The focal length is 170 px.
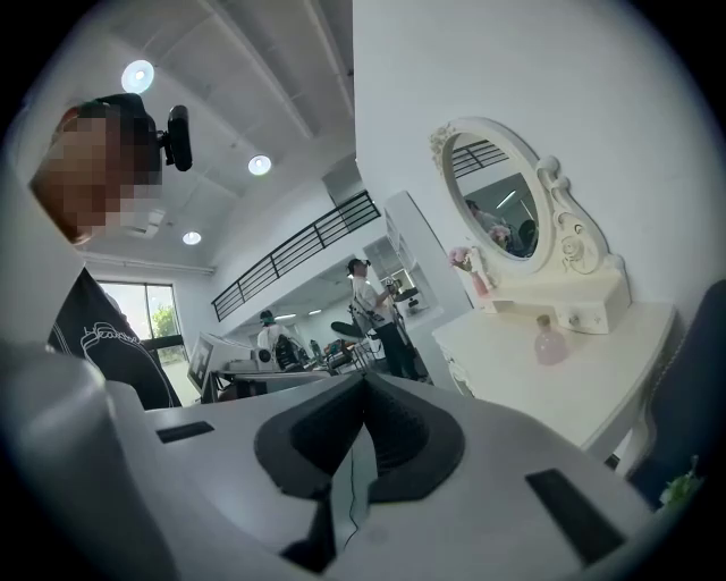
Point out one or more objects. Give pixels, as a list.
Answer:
- small container [550, 342]
- dressing table [590, 376]
- oval mirror [499, 194]

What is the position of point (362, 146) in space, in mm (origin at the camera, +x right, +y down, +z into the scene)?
(-24, -1921, 1901)

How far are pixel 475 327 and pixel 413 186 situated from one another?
117.1cm

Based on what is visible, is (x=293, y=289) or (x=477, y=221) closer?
(x=477, y=221)

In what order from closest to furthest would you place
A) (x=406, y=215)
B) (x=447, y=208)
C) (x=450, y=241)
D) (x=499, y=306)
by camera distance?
(x=499, y=306)
(x=447, y=208)
(x=450, y=241)
(x=406, y=215)

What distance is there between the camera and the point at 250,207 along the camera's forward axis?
14.429 ft

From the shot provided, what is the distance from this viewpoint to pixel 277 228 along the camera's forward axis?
433.6 cm

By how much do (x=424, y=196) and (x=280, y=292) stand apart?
4066mm

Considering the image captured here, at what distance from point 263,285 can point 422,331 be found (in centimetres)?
445.2

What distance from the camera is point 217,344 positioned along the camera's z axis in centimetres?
15.4

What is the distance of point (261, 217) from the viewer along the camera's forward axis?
4455 millimetres

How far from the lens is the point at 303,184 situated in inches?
165.63

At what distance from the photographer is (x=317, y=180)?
4149 mm

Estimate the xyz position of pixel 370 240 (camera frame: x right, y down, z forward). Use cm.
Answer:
(13.5, -112.1, 370.2)

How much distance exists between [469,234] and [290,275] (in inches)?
162.10

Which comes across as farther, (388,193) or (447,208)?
(388,193)

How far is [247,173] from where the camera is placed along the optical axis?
3.620m

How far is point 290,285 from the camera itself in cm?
412.8
